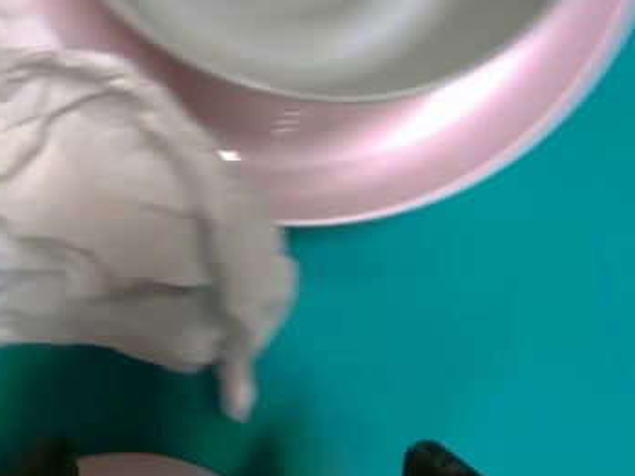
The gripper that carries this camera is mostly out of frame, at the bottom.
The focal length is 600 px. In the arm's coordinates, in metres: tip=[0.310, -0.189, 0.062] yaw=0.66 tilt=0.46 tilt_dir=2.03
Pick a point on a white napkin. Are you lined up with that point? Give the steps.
White napkin: at (114, 248)
Going straight down, the gripper lands at: (216, 383)
Offset right in the picture: about -0.024 m
Offset up in the picture: about 0.035 m
Picture right, in the arm's axes = (cos(yaw), sin(yaw)) = (cos(0.66), sin(0.66)) = (0.790, 0.613)
Picture up, in the arm's axes = (-sin(yaw), cos(yaw)) = (-0.613, 0.790)
Move = offset right * picture right + offset up * picture up = -0.024 * (0.790, 0.613) + 0.035 * (-0.613, 0.790) = (-0.040, 0.013) m
Target = tip + move = (0.310, -0.189) + (-0.040, 0.013) = (0.270, -0.176) m
Length of the move = sqrt((-0.040)^2 + 0.013^2) = 0.042 m
Lined up (within 0.02 m)? 0.042 >= 0.02, so no
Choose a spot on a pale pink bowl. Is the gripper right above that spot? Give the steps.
Pale pink bowl: at (145, 473)
Going straight down, the gripper lands at: (216, 383)
Offset right in the picture: about -0.018 m
Offset up in the picture: about -0.020 m
Picture right, in the arm's axes = (cos(yaw), sin(yaw)) = (cos(0.66), sin(0.66)) = (0.790, 0.613)
Picture up, in the arm's axes = (-sin(yaw), cos(yaw)) = (-0.613, 0.790)
Move = offset right * picture right + offset up * picture up = -0.018 * (0.790, 0.613) + (-0.020) * (-0.613, 0.790) = (-0.002, -0.027) m
Target = tip + move = (0.310, -0.189) + (-0.002, -0.027) = (0.308, -0.216) m
Length of the move = sqrt((-0.002)^2 + (-0.027)^2) = 0.027 m
Lined up (within 0.02 m)? 0.027 >= 0.02, so no
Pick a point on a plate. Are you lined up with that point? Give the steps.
Plate: at (347, 163)
Going straight down, the gripper lands at: (216, 383)
Offset right in the picture: about 0.032 m
Offset up in the picture: about 0.057 m
Picture right, in the arm's axes = (cos(yaw), sin(yaw)) = (cos(0.66), sin(0.66)) = (0.790, 0.613)
Picture up, in the arm's axes = (-sin(yaw), cos(yaw)) = (-0.613, 0.790)
Move = offset right * picture right + offset up * picture up = 0.032 * (0.790, 0.613) + 0.057 * (-0.613, 0.790) = (-0.010, 0.065) m
Target = tip + move = (0.310, -0.189) + (-0.010, 0.065) = (0.300, -0.124) m
Length of the move = sqrt((-0.010)^2 + 0.065^2) = 0.066 m
Lined up (within 0.02 m)? 0.066 >= 0.02, so no
